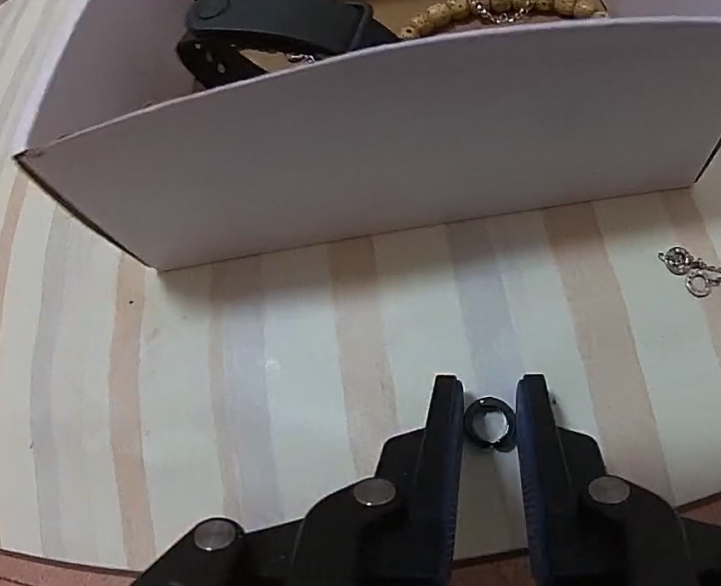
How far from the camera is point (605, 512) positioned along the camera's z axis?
0.07m

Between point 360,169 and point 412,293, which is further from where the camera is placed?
point 412,293

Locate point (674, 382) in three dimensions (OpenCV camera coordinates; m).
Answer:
(0.081, 0.026, 0.119)

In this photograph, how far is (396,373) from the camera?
0.14 metres

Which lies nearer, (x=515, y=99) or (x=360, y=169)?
(x=515, y=99)

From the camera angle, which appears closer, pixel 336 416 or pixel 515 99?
pixel 515 99

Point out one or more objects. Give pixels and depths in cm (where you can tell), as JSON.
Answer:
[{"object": "white cardboard box", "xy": [396, 135], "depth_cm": 11.0}, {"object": "black wristband", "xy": [278, 20], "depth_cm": 12.4}, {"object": "striped table", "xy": [278, 357], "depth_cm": 14.7}, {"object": "small black ring", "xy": [486, 419]}, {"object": "beaded bracelet", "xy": [482, 3]}]

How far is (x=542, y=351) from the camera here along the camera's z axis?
0.13m

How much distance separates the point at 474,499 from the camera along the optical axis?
12.2cm

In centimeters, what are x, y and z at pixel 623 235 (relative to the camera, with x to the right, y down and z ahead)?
(7.5, -1.6, 13.6)

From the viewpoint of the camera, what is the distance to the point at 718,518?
0.10 metres

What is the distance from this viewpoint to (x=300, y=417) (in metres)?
0.14

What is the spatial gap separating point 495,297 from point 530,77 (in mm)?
64

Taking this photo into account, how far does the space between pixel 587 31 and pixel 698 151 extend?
0.06 m

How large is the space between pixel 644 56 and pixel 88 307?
0.606 feet

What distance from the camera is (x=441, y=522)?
7.9cm

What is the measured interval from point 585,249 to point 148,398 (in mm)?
139

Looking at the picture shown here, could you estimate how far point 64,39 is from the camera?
117 mm
